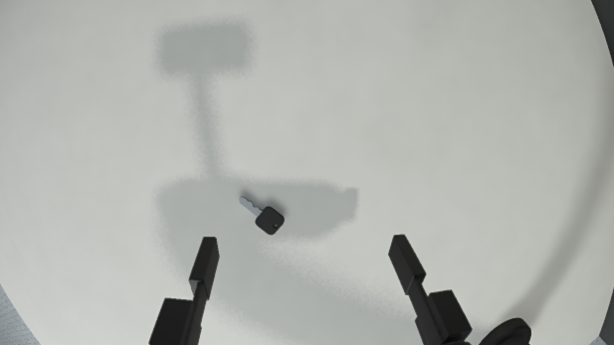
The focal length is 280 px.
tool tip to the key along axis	0.07 m.
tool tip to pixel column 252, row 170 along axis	0.09 m.
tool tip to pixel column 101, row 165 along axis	0.10 m.
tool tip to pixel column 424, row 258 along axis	0.05 m.
